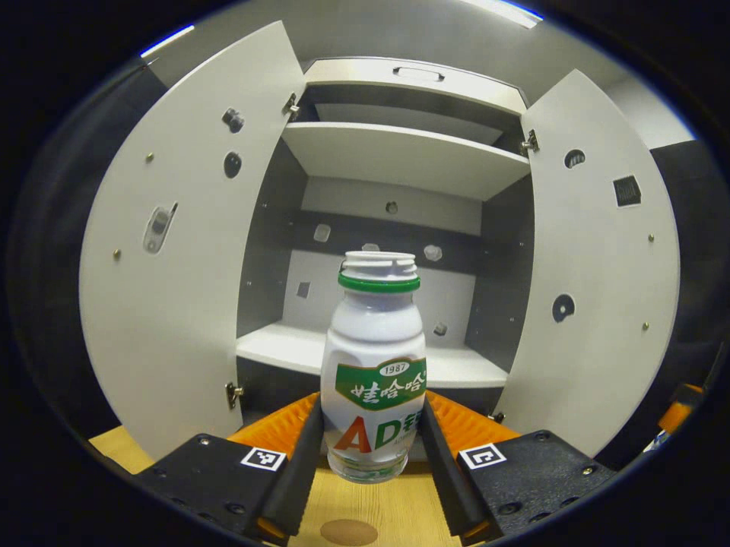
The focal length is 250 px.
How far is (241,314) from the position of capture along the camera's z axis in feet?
1.232

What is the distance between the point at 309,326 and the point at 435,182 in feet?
1.679

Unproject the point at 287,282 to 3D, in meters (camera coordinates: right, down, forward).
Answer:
(-0.201, 0.028, 0.611)

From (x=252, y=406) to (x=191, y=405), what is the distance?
217 millimetres

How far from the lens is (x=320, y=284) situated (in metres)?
0.610

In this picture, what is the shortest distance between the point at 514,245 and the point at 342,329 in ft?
1.458

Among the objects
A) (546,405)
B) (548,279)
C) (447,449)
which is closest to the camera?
(447,449)

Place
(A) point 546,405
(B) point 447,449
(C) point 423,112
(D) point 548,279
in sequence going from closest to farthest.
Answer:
(B) point 447,449 < (A) point 546,405 < (D) point 548,279 < (C) point 423,112

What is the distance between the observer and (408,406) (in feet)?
0.334

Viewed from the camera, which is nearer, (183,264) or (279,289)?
(183,264)

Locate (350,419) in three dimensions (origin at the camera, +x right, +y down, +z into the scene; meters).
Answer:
(-0.007, 0.081, 0.099)

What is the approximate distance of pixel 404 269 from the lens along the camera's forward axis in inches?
3.98

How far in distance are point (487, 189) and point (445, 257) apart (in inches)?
8.88

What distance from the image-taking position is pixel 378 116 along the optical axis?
0.482 meters

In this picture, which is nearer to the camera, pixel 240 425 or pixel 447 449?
pixel 447 449

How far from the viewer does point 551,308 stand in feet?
0.862

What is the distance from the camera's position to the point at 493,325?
453mm

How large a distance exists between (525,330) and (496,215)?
0.327 meters

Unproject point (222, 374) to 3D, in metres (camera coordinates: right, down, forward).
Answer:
(-0.216, 0.172, 0.291)

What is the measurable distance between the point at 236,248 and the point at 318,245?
0.996 feet

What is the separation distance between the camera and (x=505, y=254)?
0.448 m

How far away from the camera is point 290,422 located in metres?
0.095

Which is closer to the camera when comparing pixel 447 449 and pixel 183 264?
pixel 447 449
